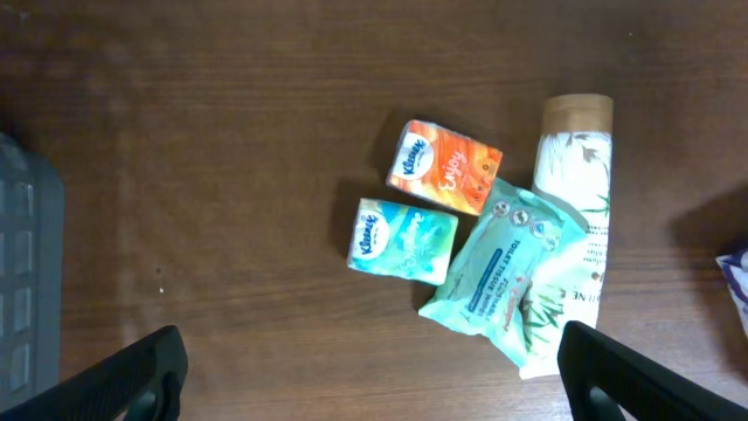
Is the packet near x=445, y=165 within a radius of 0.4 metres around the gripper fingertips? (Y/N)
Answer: Y.
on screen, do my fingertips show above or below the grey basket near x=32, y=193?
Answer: Below.
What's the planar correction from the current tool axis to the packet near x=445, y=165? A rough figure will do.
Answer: 0.05 metres to the right, 0.02 metres down.
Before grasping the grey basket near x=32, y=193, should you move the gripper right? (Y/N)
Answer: N.
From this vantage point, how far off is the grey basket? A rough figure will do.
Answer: 0.26 metres.
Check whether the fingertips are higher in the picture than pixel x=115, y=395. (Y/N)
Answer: Y.
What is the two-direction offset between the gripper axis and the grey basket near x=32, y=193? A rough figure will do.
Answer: 0.23 metres to the left, 0.03 metres down.
